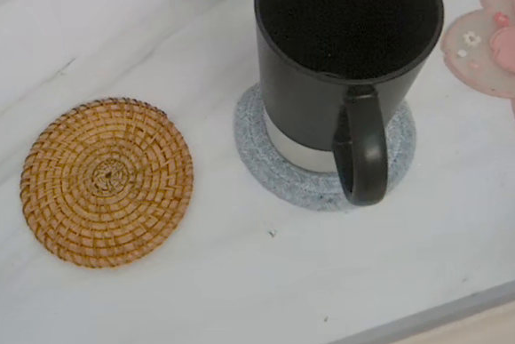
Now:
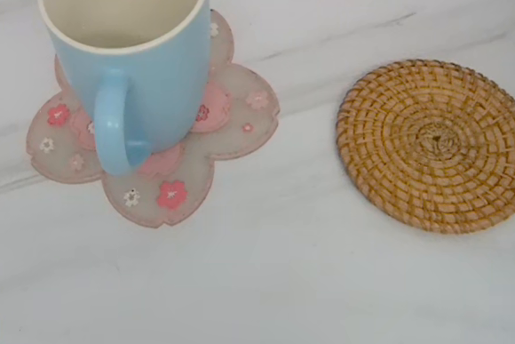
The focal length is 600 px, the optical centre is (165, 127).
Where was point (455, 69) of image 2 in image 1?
[113, 103]
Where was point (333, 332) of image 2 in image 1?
out of view
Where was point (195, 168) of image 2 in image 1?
out of view
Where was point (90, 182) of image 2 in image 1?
out of view
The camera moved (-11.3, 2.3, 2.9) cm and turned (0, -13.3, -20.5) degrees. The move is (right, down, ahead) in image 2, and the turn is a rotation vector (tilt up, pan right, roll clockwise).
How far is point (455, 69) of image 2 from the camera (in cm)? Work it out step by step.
Same point in image 1: (113, 103)
Lens distortion: small
Without the rotation = (113, 103) rotated by (0, 13.3, 20.5) degrees = (262, 111)
Parallax in x = 262 - 455 = -193 px
Pixels from centre = 262 - 165 = 97 px
Depth = (focal length · move right - pixels from centre · move ahead) / parallax = (600 · (-11.3) - 97 · 2.9) / (-193) = (-6780 - 281.3) / (-193) = -7061.3 / (-193) = 36.6 cm
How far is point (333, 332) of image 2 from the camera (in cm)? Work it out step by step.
Same point in image 1: out of view, so can't triangulate
Estimated depth ≈ 29.7 cm
